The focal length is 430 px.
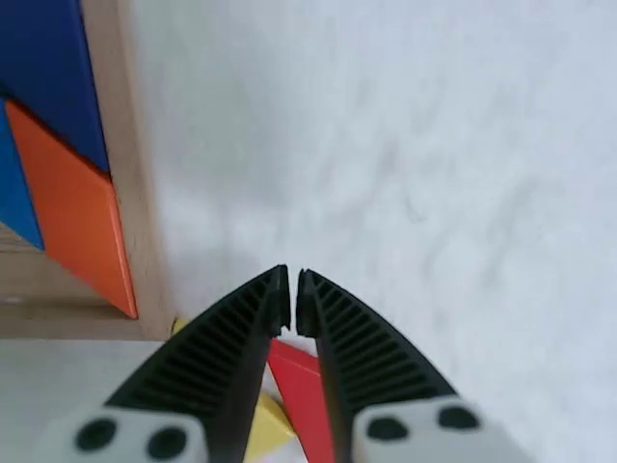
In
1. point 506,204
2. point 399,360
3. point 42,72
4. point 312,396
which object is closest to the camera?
point 399,360

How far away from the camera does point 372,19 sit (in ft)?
0.39

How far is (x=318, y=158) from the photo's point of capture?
13.5cm

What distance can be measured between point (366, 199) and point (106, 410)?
3.64 inches

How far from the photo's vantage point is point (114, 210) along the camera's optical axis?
5.31 inches

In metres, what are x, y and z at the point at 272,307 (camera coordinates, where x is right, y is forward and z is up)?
(-0.013, 0.117, -0.020)

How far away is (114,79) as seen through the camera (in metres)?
0.12

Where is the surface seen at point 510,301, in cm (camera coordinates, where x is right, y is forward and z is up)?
(6.7, 15.3, -2.4)

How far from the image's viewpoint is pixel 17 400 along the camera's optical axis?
18.1cm

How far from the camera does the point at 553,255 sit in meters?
0.15

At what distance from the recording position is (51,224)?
5.35 inches

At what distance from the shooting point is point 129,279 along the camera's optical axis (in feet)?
0.48

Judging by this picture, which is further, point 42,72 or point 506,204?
point 506,204

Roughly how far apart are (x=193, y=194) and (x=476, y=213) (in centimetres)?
9.2

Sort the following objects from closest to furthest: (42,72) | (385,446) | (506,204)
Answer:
(385,446), (42,72), (506,204)

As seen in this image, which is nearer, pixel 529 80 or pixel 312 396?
pixel 529 80

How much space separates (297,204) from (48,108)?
0.08 metres

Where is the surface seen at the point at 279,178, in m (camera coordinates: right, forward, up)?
(-0.013, 0.138, 0.017)

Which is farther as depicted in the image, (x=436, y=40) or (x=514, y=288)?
(x=514, y=288)

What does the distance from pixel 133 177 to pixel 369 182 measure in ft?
0.24

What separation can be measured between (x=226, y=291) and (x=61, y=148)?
6.8 cm

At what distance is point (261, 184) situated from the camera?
5.49 inches
